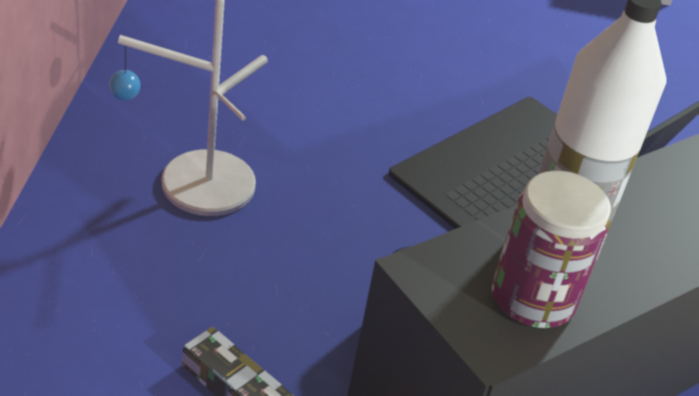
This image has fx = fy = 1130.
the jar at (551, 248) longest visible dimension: 0.157 meters
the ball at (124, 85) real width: 0.038 meters
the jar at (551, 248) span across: 0.085 meters
